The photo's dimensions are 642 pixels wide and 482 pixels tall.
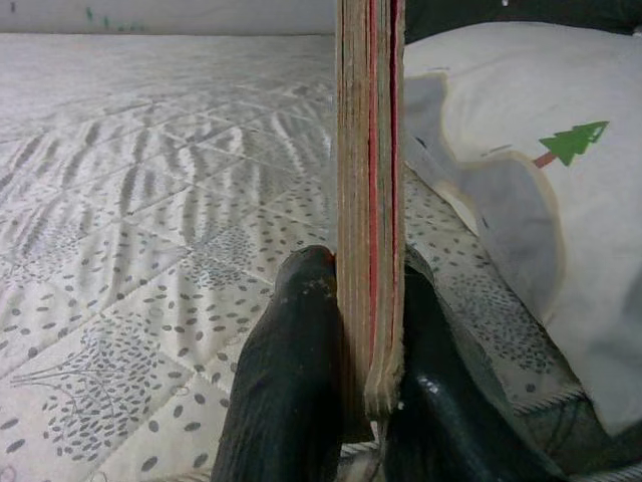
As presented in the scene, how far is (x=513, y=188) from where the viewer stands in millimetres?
359

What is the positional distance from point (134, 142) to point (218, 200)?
209mm

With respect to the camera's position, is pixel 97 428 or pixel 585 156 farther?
pixel 585 156

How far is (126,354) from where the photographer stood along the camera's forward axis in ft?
0.929

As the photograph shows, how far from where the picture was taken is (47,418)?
0.244 m

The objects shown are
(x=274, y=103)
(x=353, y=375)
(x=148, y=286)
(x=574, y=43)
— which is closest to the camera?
(x=353, y=375)

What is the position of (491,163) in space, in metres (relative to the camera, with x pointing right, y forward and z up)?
(0.157, 0.384, 0.072)

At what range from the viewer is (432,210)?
1.552 feet

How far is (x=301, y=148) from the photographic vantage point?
0.589 metres

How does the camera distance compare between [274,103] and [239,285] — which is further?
[274,103]

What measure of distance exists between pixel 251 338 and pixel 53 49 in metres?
1.212

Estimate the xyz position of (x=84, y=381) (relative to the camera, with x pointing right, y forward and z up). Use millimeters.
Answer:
(-156, 265, -92)

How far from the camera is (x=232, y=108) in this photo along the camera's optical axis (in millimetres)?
705

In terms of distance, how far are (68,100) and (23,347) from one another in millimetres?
573

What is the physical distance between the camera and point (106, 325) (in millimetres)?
303

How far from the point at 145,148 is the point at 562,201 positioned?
0.504 metres

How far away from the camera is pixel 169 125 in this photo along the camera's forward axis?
24.96 inches

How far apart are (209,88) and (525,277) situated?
684mm

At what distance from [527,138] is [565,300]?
15.5 centimetres

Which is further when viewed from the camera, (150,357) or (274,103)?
(274,103)

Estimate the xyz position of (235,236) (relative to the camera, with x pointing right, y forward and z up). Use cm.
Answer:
(-8.8, 40.5, 0.4)

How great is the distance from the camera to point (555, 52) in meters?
0.414

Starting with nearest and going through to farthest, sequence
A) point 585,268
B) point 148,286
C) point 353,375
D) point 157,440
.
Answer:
point 353,375, point 157,440, point 585,268, point 148,286
